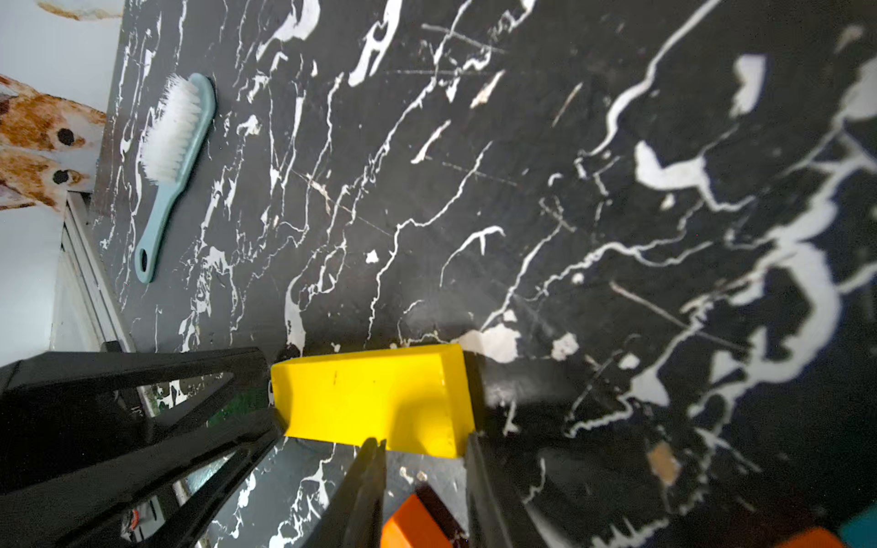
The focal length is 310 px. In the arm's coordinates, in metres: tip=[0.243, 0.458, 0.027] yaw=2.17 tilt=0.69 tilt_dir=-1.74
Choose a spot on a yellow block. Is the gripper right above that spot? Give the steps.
Yellow block: at (394, 396)
Going straight down, the gripper lands at: (427, 452)
Gap right in the image: about -0.010 m
Gap up in the image: about 0.015 m
Image right, in the arm's axes = (cos(yaw), sin(yaw)) = (cos(2.17), sin(2.17)) = (-0.564, 0.826)
Image up, in the arm's axes = (-sin(yaw), cos(yaw)) = (-0.826, -0.564)
Move = gap right * image right + gap up * image up = -0.010 * (-0.564, 0.826) + 0.015 * (-0.826, -0.564) = (-0.007, -0.017) m
New position = tip + move = (0.243, 0.458) + (-0.007, -0.017) = (0.236, 0.441) m
Distance to move = sqrt((-0.007)^2 + (-0.017)^2) = 0.018 m
Lined up (within 0.02 m)? 0.018 < 0.02, so yes
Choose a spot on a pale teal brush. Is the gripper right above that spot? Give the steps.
Pale teal brush: at (175, 135)
Going straight down, the gripper lands at: (427, 452)
Gap right in the image: about -0.173 m
Gap up in the image: about 0.128 m
Image right, in the arm's axes = (cos(yaw), sin(yaw)) = (cos(2.17), sin(2.17)) = (-0.564, 0.826)
Image up, in the arm's axes = (-sin(yaw), cos(yaw)) = (-0.826, -0.564)
Move = gap right * image right + gap up * image up = -0.173 * (-0.564, 0.826) + 0.128 * (-0.826, -0.564) = (-0.008, -0.215) m
New position = tip + move = (0.243, 0.458) + (-0.008, -0.215) = (0.235, 0.243) m
Distance to move = sqrt((-0.008)^2 + (-0.215)^2) = 0.215 m
Lined up (within 0.02 m)? 0.215 >= 0.02, so no
